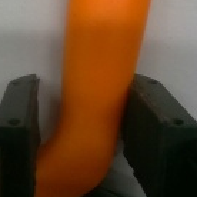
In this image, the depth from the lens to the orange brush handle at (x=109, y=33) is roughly 8.6 cm.
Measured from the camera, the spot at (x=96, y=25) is 8.6 cm away.
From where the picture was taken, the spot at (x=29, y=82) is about 9.7 cm away.
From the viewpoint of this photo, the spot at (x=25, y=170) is 6.9 cm away.
